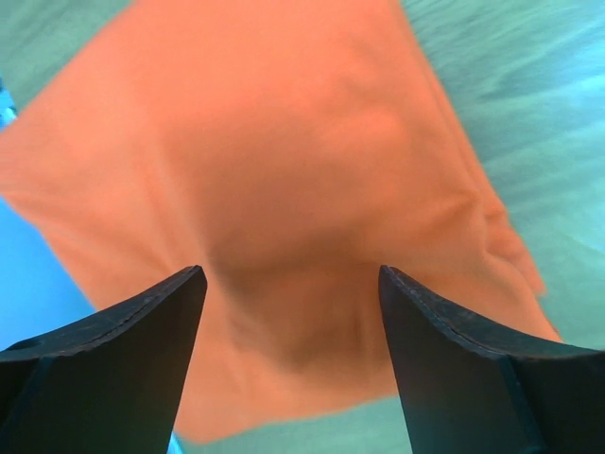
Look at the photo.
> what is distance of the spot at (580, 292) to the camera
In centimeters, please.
That's 15.4 centimeters.
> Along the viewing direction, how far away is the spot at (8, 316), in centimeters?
22.9 centimeters from the camera.
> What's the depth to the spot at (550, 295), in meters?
Roughly 0.157 meters from the viewpoint.
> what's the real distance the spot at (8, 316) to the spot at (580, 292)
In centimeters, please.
The distance is about 31.2 centimeters.
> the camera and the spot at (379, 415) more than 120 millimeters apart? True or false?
true
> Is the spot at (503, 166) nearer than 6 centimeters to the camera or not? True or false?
false
